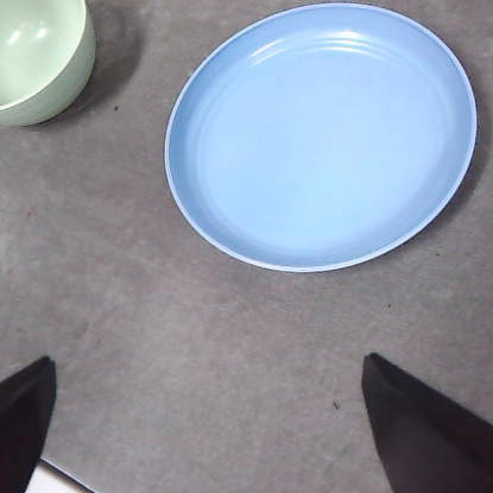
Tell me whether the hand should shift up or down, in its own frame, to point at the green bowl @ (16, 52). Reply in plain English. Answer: To aim directly at the green bowl @ (16, 52), the end effector must shift, in its own frame, up.
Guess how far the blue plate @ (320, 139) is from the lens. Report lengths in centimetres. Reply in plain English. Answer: The blue plate @ (320, 139) lies at roughly 37.4 cm from the camera.
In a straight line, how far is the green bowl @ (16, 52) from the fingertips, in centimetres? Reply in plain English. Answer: Measured at the fingertips, my distance to the green bowl @ (16, 52) is 43.7 cm.
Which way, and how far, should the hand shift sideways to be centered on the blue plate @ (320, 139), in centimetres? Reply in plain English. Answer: Centering the tool tip on the blue plate @ (320, 139) calls for a sideways translation of 7.7 cm right.
